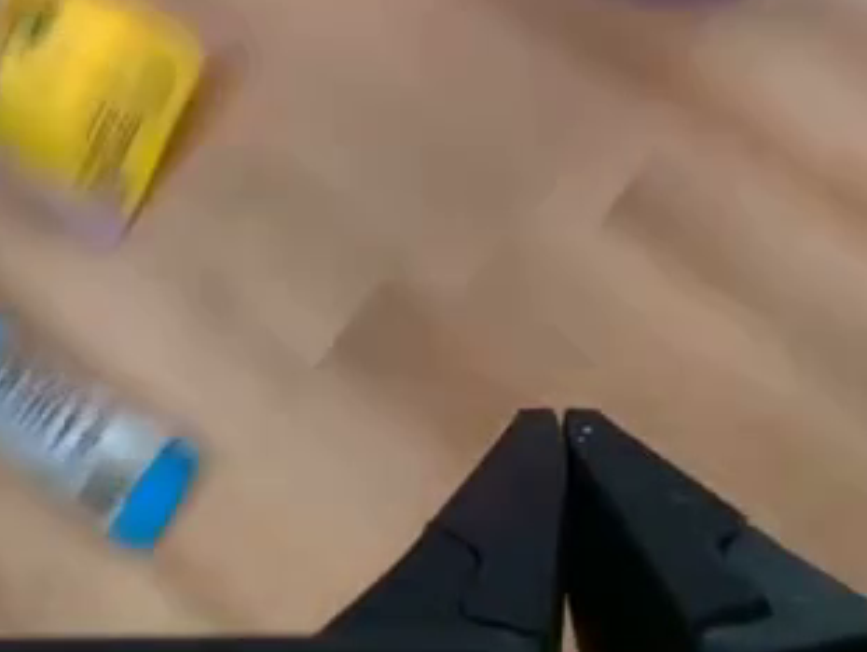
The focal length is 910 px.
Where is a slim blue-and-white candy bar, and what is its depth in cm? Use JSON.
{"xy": [96, 449], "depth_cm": 27.8}
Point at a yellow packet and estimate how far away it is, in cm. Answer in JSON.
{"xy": [85, 65], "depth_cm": 30.0}
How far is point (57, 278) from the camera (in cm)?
30.6
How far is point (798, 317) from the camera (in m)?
0.28
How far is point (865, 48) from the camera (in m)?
0.30
